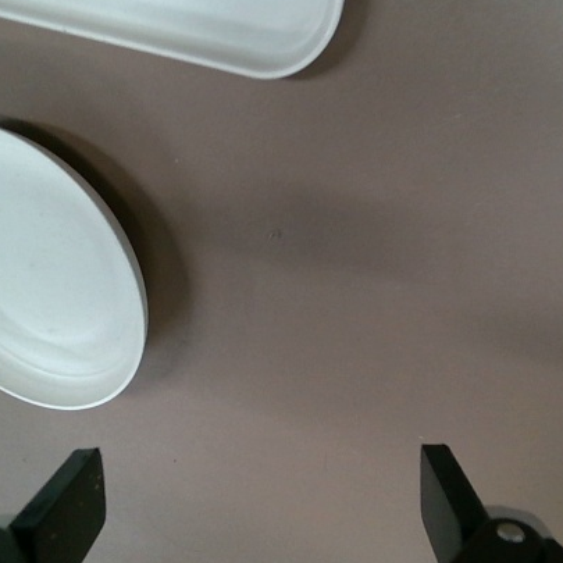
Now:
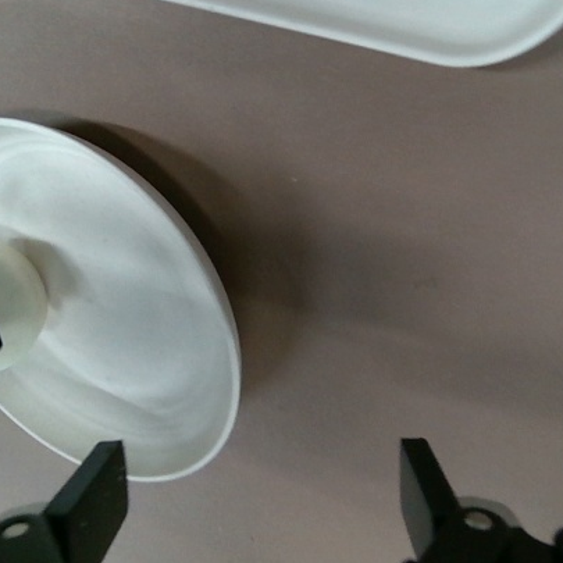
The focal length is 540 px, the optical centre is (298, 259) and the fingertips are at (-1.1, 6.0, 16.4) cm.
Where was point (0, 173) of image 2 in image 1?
out of view
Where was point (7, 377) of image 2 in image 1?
out of view
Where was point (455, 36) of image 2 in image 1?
[265, 57]
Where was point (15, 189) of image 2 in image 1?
out of view
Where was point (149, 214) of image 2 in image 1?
[74, 193]
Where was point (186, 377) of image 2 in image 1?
[111, 324]
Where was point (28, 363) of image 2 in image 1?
out of view
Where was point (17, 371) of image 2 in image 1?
out of view
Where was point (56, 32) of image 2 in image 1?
out of view
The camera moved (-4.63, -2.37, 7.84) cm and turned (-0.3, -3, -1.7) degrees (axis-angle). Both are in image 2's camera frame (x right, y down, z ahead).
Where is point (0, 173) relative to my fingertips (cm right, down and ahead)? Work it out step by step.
Match in image 1: out of view, so can't triangulate
Depth ≈ 25.7 cm
Right of the camera ≈ -14.3 cm
Down from the camera ≈ -4.2 cm
Offset = (right, down, depth) - fingertips = (-14.3, -4.2, 25.7) - (-1.1, 6.0, 16.4) = (-13.2, -10.2, 9.3) cm
Would the fingertips close on that exact spot? no
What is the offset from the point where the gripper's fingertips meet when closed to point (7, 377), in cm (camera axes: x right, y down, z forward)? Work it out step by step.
Match in image 1: out of view, so can't triangulate
Depth ≈ 31.6 cm
Right of the camera ≈ -17.2 cm
Down from the camera ≈ 7.0 cm
Offset = (right, down, depth) - fingertips = (-17.2, 7.0, 31.6) - (-1.1, 6.0, 16.4) = (-16.1, 1.0, 15.2) cm
Would the fingertips close on that exact spot? no
